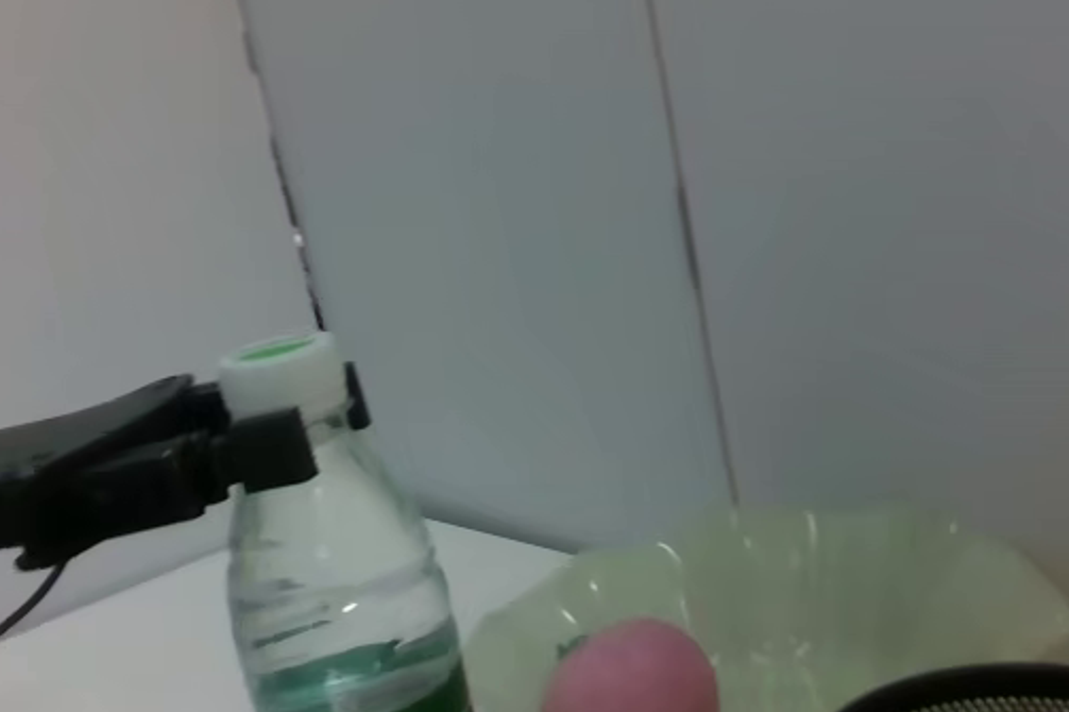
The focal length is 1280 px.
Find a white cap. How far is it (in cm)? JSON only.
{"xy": [294, 370], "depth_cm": 36.9}
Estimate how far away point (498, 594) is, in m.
0.705
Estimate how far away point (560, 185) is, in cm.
64.5
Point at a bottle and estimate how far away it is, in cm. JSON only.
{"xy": [343, 619], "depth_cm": 36.7}
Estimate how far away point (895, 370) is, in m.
0.512
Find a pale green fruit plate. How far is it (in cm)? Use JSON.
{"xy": [815, 608], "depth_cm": 54.3}
